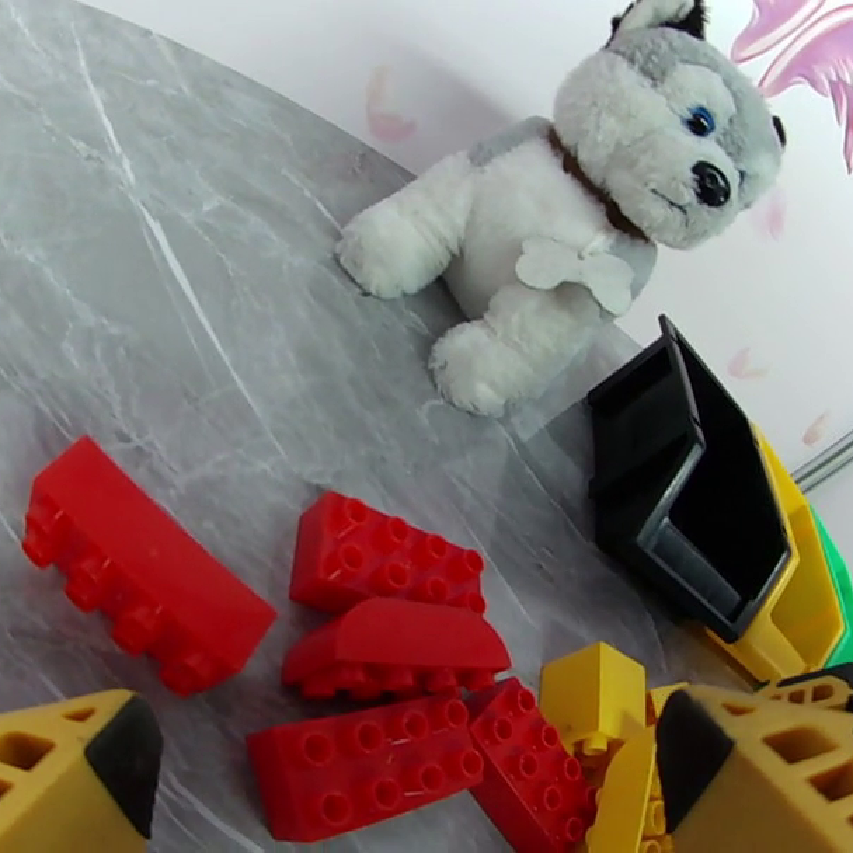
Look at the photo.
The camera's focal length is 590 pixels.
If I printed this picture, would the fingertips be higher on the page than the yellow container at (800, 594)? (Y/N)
N
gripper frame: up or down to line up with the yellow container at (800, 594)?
down
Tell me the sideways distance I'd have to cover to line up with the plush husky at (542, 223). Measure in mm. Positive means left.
-58
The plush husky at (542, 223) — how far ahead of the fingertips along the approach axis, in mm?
207
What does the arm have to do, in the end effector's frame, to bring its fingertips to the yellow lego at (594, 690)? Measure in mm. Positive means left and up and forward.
(-65, -86, 71)
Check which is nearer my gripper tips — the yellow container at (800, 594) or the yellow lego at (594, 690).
yellow lego
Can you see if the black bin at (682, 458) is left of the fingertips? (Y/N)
N
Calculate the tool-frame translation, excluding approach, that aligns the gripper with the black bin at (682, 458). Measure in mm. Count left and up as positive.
(-132, -47)
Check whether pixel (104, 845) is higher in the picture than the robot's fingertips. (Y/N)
N
